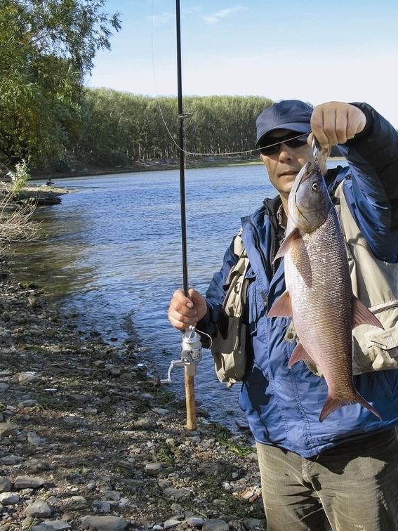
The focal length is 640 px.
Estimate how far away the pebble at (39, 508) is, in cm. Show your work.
Edges: (24, 510), (52, 510)
Actual size ≈ 18.3 cm
Apparent size = 52 − 24 = 28 px
Distance from the camera = focal length × actual size / apparent size = 640 × 18.3 / 28 = 418.3 cm
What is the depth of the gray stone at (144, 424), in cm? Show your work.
Edges: (132, 424), (156, 424)
Actual size ≈ 24.2 cm
Apparent size = 156 − 132 = 24 px
Distance from the camera = focal length × actual size / apparent size = 640 × 24.2 / 24 = 645.3 cm
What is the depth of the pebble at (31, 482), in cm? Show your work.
Edges: (13, 482), (44, 482)
Actual size ≈ 22.3 cm
Apparent size = 44 − 13 = 31 px
Distance from the camera = focal length × actual size / apparent size = 640 × 22.3 / 31 = 460.4 cm
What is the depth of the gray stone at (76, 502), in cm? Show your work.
Edges: (62, 503), (87, 502)
Actual size ≈ 16.9 cm
Apparent size = √((87 − 62)² + (503 − 502)²) = 25 px
Distance from the camera = focal length × actual size / apparent size = 640 × 16.9 / 25 = 432.6 cm
